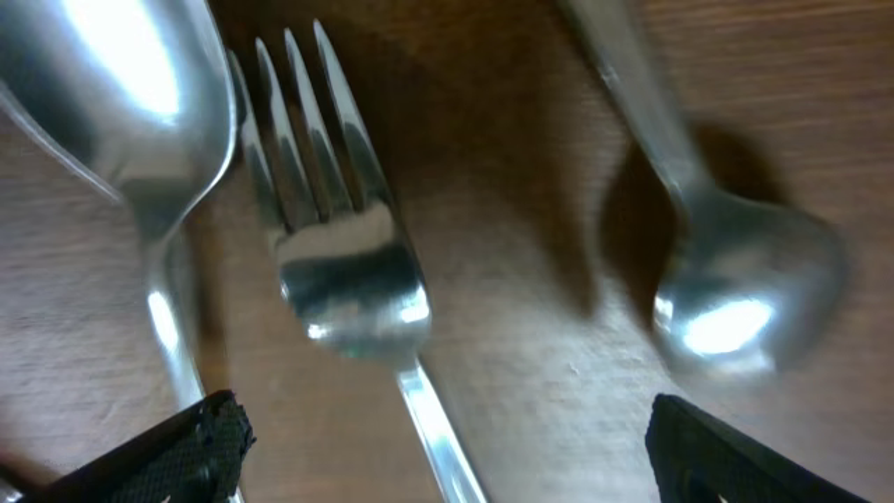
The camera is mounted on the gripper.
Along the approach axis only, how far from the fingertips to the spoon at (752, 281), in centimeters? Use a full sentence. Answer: Ignoring sideways offset, the spoon at (752, 281) is ahead of the fingertips along the tool axis by 1.4 centimeters.
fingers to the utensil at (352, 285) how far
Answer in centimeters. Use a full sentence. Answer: The separation between the fingertips and the utensil at (352, 285) measures 3.3 centimeters.
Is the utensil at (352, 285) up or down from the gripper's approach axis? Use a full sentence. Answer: In the gripper frame, the vertical direction toward the utensil at (352, 285) is up.
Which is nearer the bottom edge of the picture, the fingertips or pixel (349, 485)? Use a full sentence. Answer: Pixel (349, 485) is closer to the bottom edge than the fingertips.
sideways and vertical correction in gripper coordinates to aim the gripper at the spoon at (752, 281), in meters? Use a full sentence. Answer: To line the gripper up with the spoon at (752, 281) in its own frame, it should move 0.067 meters right and 0.025 meters up.
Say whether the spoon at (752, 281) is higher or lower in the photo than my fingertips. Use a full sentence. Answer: The spoon at (752, 281) is higher in the photo.
